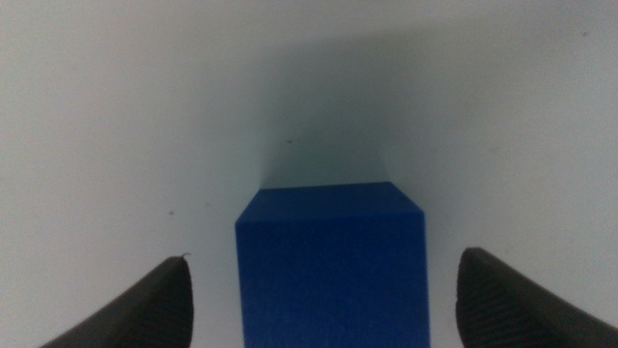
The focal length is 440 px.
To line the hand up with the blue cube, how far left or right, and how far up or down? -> The gripper is lined up with the blue cube once it moves 0.2 cm to the right and 1.3 cm up.
